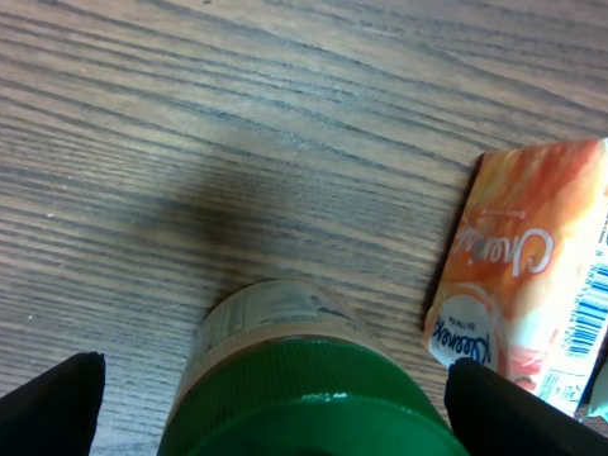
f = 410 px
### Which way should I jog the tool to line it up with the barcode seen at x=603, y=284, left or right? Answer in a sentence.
In the photo, the barcode seen at x=603, y=284 is found to the right of the gripper.

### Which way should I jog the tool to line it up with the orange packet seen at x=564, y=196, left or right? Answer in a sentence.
In the photo, the orange packet seen at x=564, y=196 is found to the right of the gripper.

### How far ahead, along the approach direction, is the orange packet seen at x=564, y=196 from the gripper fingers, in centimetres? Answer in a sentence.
The forward offset of the orange packet seen at x=564, y=196 from the gripper's fingertips along the gripper's pointing direction is 2.9 cm.

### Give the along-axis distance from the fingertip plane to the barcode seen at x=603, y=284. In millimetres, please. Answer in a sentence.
Along where the gripper points, the separation between its tips and the barcode seen at x=603, y=284 is 19 mm.

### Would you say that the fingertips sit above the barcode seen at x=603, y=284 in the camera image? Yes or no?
No.

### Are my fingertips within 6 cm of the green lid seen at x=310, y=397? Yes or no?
yes

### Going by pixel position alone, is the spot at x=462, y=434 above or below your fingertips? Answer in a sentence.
In the camera image, the spot at x=462, y=434 is below the fingertips.

